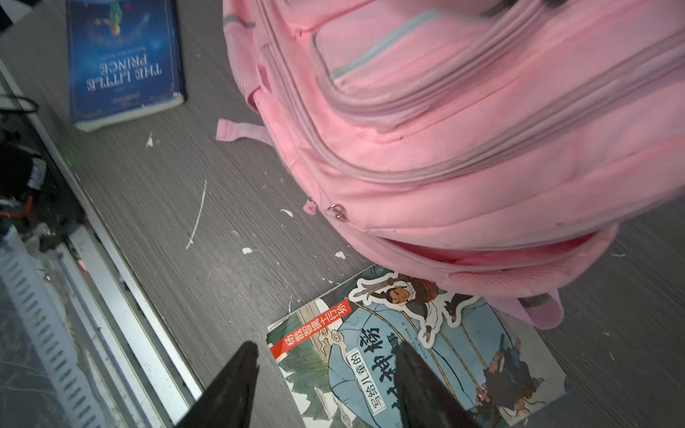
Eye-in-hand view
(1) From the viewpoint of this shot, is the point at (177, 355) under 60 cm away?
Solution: Yep.
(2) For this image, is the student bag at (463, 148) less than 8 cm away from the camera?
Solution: Nope.
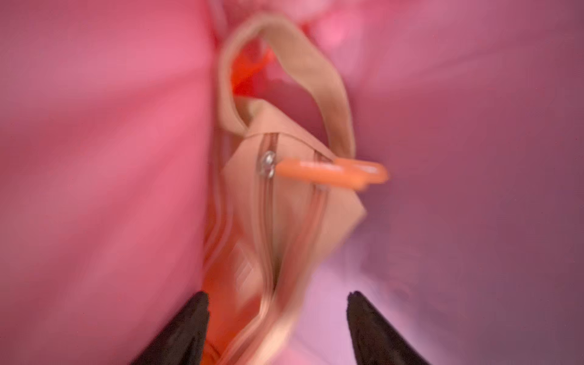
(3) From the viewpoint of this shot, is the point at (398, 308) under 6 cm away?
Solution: Nope.
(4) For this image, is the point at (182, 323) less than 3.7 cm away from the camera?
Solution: Nope.
